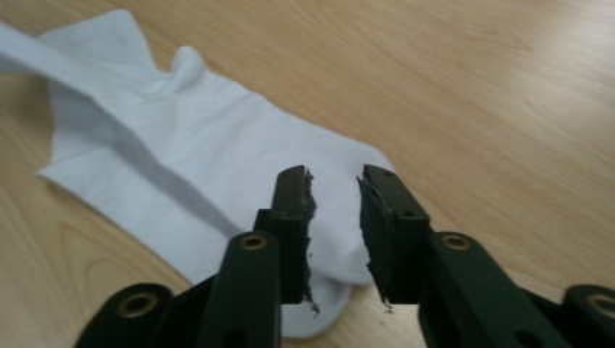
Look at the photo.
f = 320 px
deeper object, the sock at pixel (189, 145) vs the spot at pixel (244, 29): the spot at pixel (244, 29)
less depth (the spot at pixel (466, 296) vs the spot at pixel (203, 163)): the spot at pixel (466, 296)
the spot at pixel (65, 326) or the spot at pixel (411, 203) farther away: the spot at pixel (65, 326)
the spot at pixel (132, 296) camera distance: 5.9 cm
